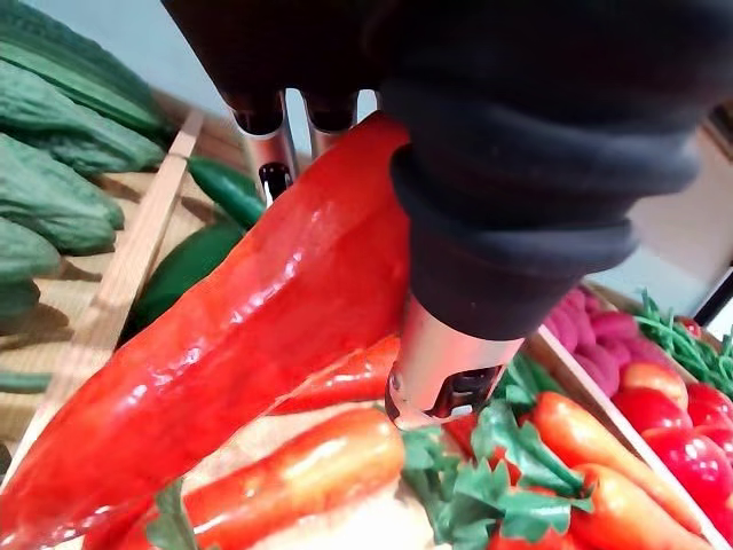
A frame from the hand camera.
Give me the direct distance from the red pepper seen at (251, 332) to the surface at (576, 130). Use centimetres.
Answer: 7.8cm
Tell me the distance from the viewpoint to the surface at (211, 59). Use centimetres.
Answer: 8.2cm
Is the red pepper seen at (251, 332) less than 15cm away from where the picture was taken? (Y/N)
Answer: Y
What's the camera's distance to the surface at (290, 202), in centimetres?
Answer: 9.0cm
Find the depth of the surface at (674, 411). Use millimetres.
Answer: 367mm
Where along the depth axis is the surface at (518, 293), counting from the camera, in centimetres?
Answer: 6.6cm
